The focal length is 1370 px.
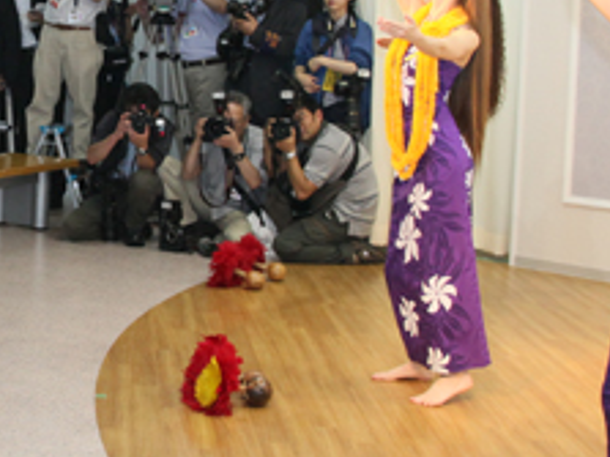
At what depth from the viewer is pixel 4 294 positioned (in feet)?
20.9

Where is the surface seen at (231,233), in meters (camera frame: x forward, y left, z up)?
(7.61, 0.41, -0.03)

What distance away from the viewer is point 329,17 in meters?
8.02

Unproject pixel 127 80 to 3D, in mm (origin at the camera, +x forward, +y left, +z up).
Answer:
(9720, 1271, 1060)

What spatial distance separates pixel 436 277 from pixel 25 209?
3.96 meters

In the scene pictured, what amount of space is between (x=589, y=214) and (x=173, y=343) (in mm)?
2958

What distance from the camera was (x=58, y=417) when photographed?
4540 millimetres

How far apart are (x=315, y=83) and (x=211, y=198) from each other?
0.88 m

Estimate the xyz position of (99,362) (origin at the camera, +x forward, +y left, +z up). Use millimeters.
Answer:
(5290, 795, -522)

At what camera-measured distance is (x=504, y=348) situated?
6.10 meters

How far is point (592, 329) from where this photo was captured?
6.55 metres

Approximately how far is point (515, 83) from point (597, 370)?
8.37ft

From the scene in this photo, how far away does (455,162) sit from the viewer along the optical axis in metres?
5.02

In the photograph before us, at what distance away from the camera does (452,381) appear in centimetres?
517

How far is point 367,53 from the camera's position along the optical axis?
809 centimetres

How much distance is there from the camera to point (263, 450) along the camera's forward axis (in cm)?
442

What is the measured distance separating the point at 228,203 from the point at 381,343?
2.11 meters

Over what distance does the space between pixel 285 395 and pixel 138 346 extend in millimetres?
812
